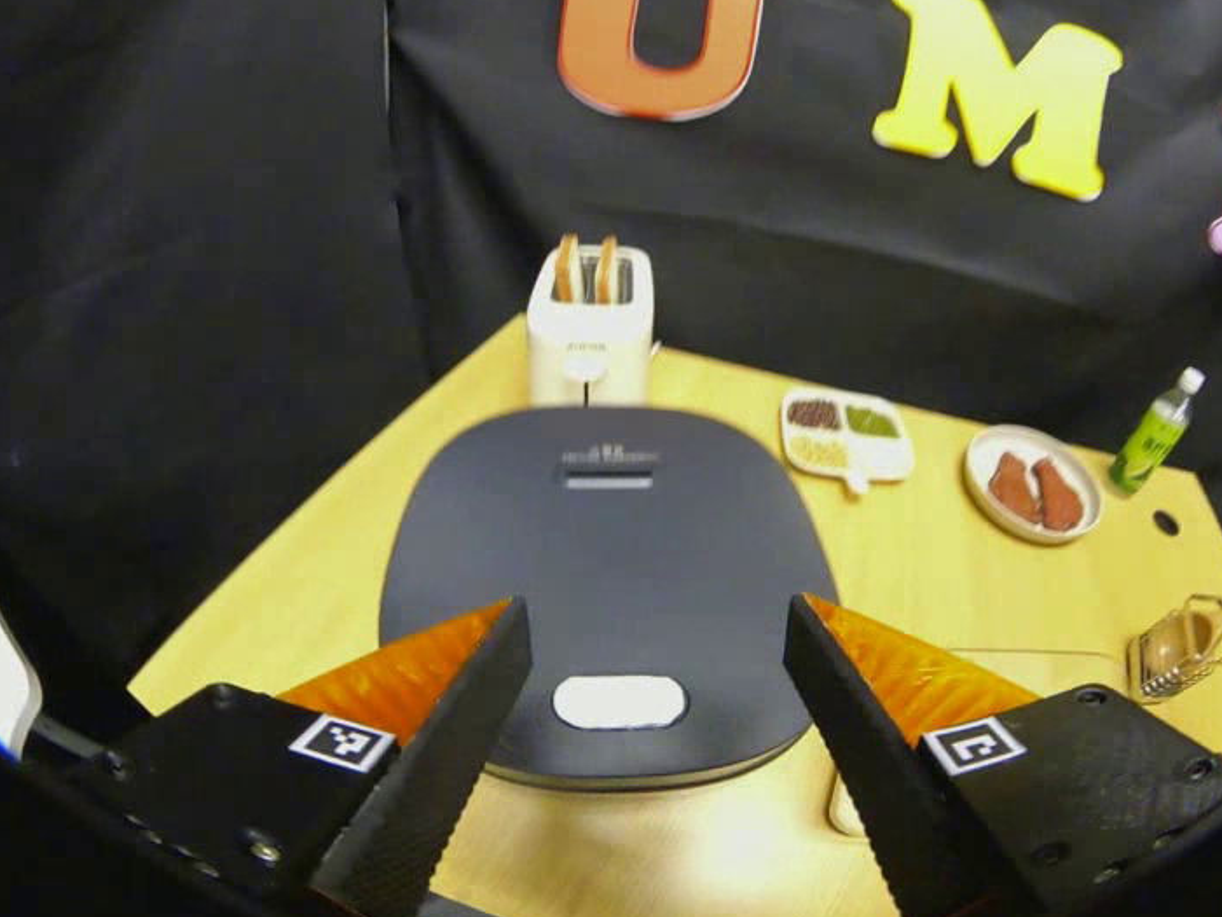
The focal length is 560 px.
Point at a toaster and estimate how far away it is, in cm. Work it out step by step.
Pixel: (592, 325)
Endpoints: (528, 321), (653, 321)
Size in pixels = 653 - 528 = 125 px
Actual size: about 11.4 cm
Distance = focal length * actual size / size in pixels = 560 * 11.4 / 125 = 51.1 cm
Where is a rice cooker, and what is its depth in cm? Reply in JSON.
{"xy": [606, 561], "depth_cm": 22.3}
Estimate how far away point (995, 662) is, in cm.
34.4
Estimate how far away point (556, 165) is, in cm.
67.8
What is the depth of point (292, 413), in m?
0.729
